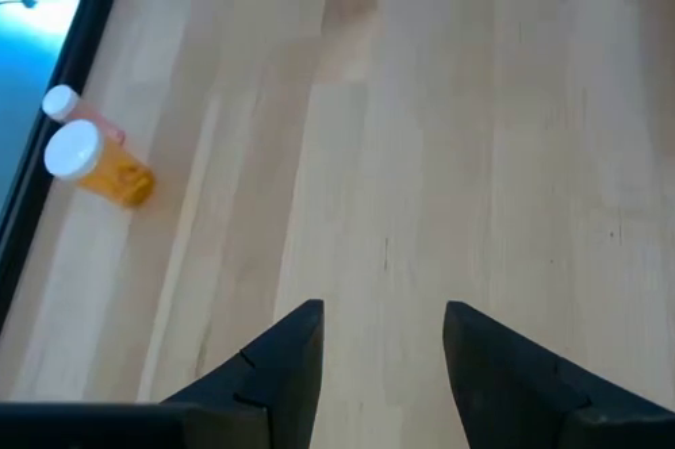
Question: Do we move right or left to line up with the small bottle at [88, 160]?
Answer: Left, as far as I can tell.

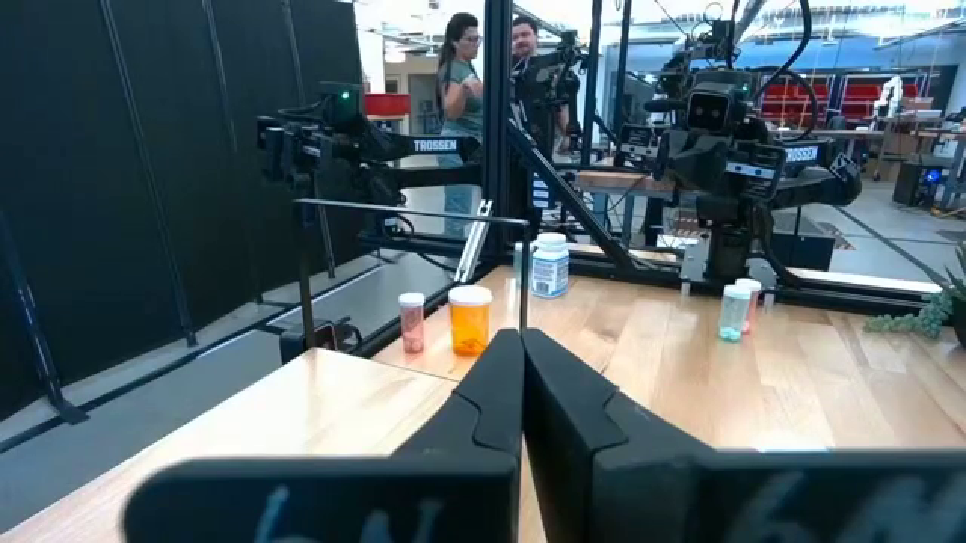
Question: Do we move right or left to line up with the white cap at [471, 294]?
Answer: Left, as far as I can tell.

